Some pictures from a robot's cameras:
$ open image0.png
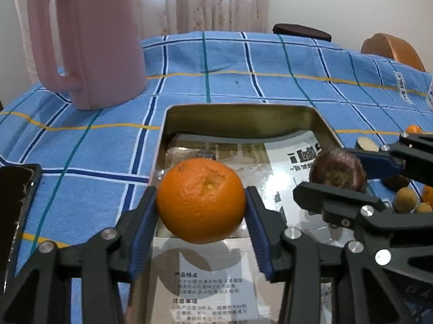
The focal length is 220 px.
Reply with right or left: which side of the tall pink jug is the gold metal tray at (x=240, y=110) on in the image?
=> right
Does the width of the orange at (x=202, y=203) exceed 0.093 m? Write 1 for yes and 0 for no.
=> 0
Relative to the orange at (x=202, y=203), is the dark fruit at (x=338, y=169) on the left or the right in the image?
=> right
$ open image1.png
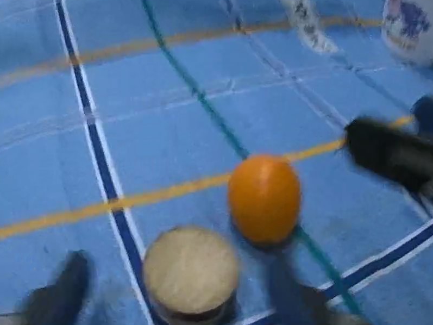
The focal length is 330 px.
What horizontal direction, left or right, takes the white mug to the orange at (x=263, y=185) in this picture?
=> left
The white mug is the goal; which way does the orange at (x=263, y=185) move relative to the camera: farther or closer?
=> farther
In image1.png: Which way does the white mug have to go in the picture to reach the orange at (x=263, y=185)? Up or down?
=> down
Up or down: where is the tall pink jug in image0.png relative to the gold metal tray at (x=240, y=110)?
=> up
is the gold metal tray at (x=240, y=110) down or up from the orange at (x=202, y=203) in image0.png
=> up
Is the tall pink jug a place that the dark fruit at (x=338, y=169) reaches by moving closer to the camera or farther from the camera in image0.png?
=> farther
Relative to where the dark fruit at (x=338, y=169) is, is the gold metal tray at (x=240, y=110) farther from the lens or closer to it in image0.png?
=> farther
